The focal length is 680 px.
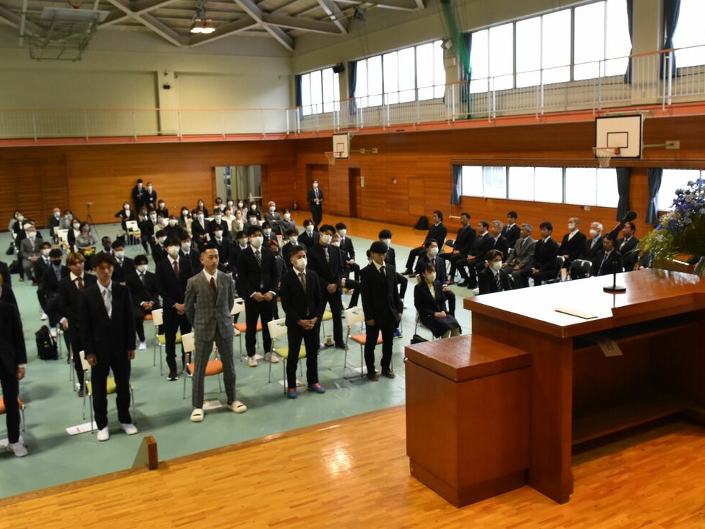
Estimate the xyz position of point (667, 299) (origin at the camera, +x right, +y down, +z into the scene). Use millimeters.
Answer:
(2111, 237, 4495)

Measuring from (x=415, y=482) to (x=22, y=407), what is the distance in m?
4.98

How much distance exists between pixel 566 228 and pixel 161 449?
1421cm

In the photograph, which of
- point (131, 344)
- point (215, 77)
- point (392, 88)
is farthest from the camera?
point (215, 77)

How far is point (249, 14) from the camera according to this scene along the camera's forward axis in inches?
1054

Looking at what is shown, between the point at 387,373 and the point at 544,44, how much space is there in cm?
1359

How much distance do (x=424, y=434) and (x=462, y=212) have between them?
61.2ft

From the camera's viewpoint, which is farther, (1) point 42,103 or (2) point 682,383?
(1) point 42,103

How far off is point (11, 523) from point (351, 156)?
81.4 ft

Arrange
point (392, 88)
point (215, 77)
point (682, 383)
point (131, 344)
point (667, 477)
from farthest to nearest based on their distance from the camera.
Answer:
point (215, 77) → point (392, 88) → point (131, 344) → point (682, 383) → point (667, 477)

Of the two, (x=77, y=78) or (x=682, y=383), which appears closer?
(x=682, y=383)

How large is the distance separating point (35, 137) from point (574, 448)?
26.4m

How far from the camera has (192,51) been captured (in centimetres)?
3077

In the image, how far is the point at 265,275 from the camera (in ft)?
34.1

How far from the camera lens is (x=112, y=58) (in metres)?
29.3

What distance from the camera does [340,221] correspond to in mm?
28748

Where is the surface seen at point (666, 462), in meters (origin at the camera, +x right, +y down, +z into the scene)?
(2.23, 1.40, 4.77)

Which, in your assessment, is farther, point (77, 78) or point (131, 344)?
point (77, 78)

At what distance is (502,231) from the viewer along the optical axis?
47.9 ft

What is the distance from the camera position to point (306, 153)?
32490mm

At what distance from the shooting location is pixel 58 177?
95.8 feet

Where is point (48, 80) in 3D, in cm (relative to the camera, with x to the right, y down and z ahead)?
(-1244, -754, 2858)

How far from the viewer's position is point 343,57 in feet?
94.3
